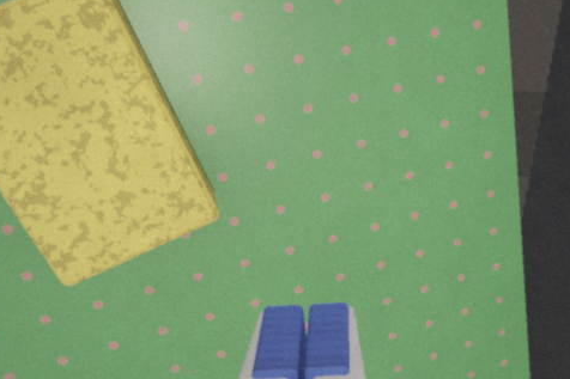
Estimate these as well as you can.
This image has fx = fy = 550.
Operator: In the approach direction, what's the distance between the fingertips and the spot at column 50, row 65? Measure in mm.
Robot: 113 millimeters
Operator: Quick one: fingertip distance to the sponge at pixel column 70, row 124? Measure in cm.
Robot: 14.2 centimeters
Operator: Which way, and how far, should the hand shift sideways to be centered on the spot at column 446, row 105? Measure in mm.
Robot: Right 58 millimeters
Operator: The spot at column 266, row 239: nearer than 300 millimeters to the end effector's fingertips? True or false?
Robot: True
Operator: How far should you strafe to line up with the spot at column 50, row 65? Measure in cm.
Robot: Left 9.4 centimeters
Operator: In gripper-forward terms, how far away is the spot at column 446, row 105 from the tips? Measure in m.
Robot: 0.185 meters
